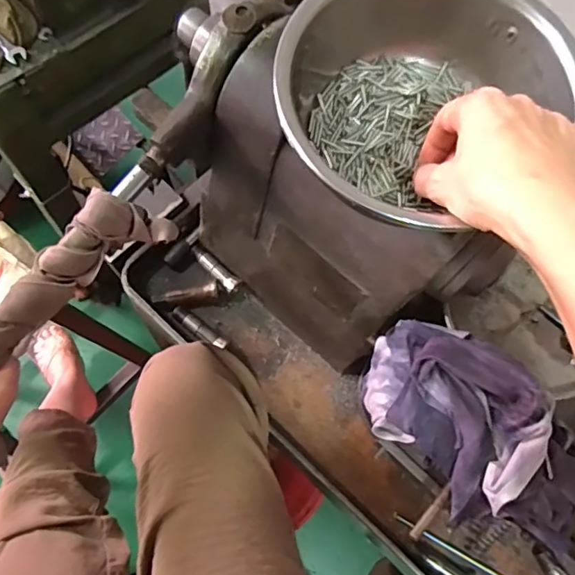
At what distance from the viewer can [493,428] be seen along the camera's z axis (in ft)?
1.204

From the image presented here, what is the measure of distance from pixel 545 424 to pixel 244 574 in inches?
9.42

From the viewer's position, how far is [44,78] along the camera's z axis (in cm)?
72.1

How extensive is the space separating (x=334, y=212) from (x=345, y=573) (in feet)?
3.195

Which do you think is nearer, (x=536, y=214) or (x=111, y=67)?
(x=536, y=214)

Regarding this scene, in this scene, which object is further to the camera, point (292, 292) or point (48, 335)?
point (48, 335)

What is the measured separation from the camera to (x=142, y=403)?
1.567 feet

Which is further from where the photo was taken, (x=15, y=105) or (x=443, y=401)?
(x=15, y=105)

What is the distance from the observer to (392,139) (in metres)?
0.375

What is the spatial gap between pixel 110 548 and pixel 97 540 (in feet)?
0.053

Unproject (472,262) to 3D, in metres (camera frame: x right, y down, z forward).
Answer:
(0.125, -0.015, 0.382)

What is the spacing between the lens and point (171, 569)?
40.9 centimetres

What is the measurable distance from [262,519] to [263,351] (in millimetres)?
225

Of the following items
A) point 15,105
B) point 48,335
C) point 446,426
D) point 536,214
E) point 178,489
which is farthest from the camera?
point 48,335

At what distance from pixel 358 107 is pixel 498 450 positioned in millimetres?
248

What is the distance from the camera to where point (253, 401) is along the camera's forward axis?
54.7 cm

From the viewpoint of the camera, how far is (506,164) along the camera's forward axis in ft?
0.890

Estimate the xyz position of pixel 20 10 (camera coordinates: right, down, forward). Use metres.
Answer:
(-0.343, -0.348, 0.696)

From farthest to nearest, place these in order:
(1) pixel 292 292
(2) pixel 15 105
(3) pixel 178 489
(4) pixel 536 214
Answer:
(2) pixel 15 105
(1) pixel 292 292
(3) pixel 178 489
(4) pixel 536 214

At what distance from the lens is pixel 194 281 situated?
660 millimetres

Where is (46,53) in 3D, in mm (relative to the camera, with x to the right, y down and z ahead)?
(-309, -293, 695)

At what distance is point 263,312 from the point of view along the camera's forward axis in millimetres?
636

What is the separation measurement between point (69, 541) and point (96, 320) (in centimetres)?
86.5
